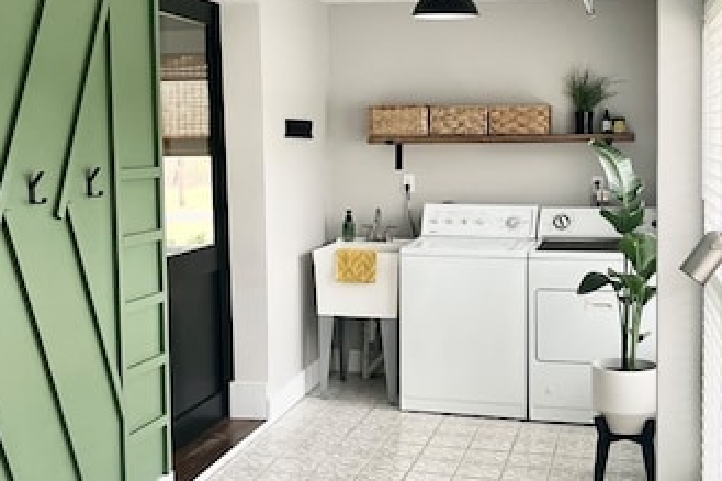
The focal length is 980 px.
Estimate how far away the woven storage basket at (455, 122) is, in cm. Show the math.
Edges: (429, 120), (488, 120)
Actual size ≈ 34.1 cm
Size in pixels = 488 - 429 = 59 px
Depth = focal length · actual size / size in pixels = 980 · 34.1 / 59 = 566.4 cm
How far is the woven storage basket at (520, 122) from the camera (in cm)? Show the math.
Edges: (488, 119), (551, 119)
Actual size ≈ 36.3 cm
Size in pixels = 551 - 488 = 63 px
Depth = focal length · actual size / size in pixels = 980 · 36.3 / 63 = 564.7 cm
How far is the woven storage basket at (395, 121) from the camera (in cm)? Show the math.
Edges: (368, 121), (428, 121)
Actual size ≈ 35.4 cm
Size in pixels = 428 - 368 = 60 px
Depth = focal length · actual size / size in pixels = 980 · 35.4 / 60 = 578.2 cm
